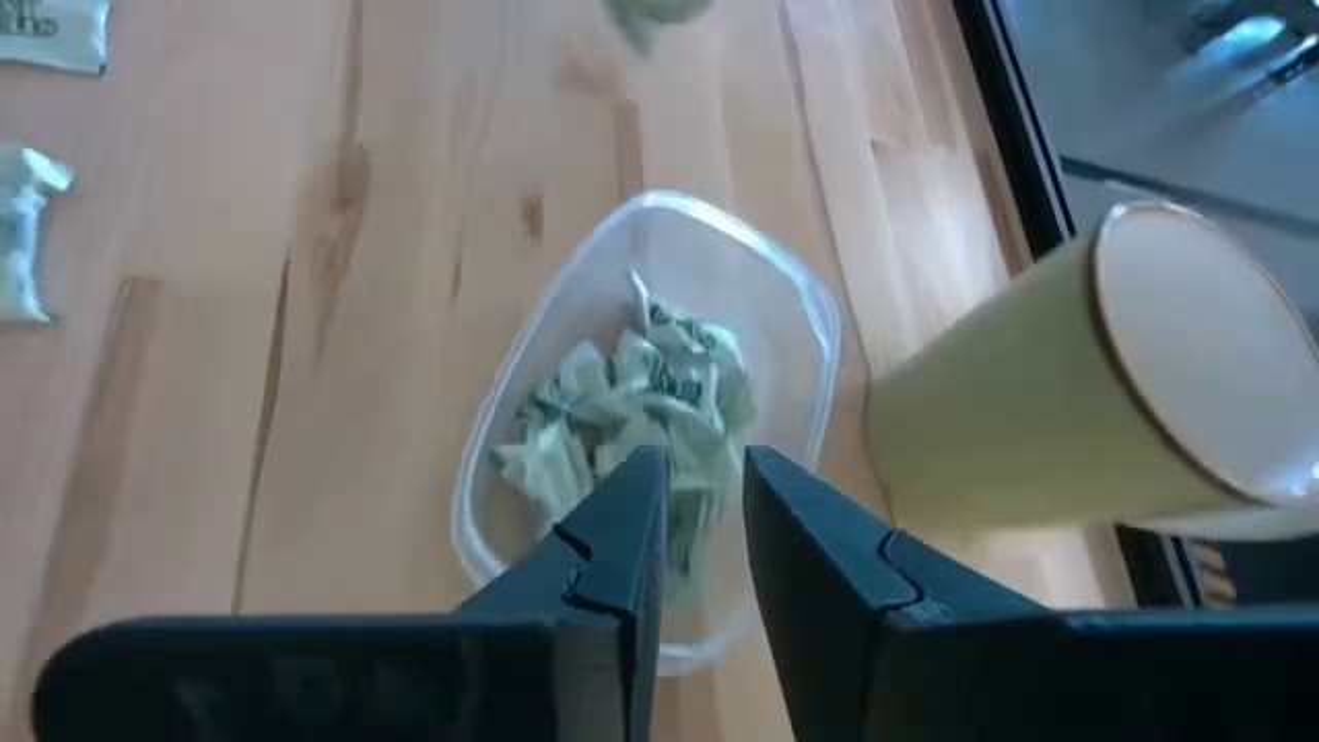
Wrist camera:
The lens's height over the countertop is 22.3 centimeters.
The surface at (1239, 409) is 11.6 centimeters above the countertop.
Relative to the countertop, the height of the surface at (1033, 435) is 8.0 centimeters.
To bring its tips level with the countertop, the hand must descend 12.6 centimeters.
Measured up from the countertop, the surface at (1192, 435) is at 11.6 centimeters.
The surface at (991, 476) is 5.5 centimeters above the countertop.
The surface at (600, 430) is 1.8 centimeters above the countertop.
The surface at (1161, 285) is 11.6 centimeters above the countertop.
